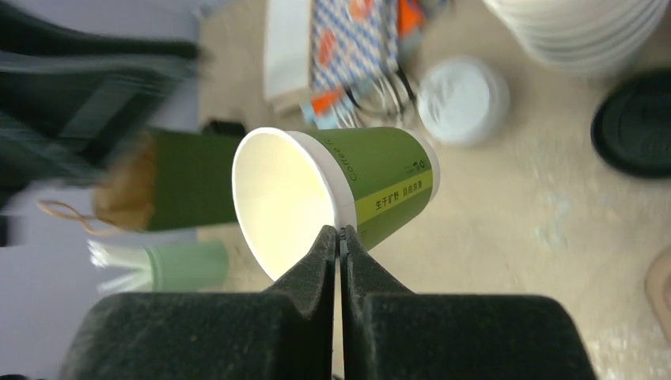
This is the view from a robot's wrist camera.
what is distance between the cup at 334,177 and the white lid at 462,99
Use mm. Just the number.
268
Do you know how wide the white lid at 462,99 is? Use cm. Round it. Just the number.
9
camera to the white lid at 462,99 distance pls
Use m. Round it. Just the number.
0.36
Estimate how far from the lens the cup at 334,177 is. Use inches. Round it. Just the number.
6
